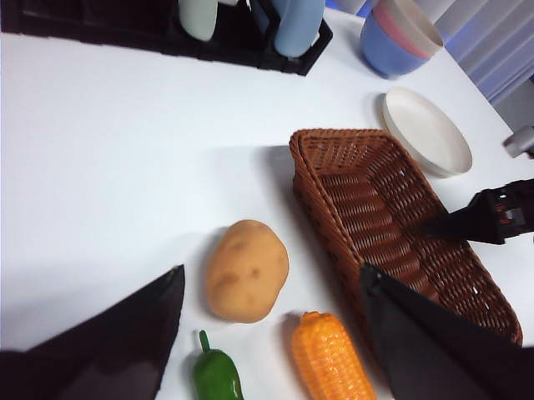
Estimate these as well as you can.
Q1. Do you know how wide the potato @ <249, 262> is? Report lengths in cm.
A1. ~6 centimeters

Q2. The basket @ <365, 196> is how far from the camera? Report lengths in cm.
A2. ~49 centimeters

Q3. i need the depth for the potato @ <249, 262>
Report lengths in cm.
A3. ~30 centimeters

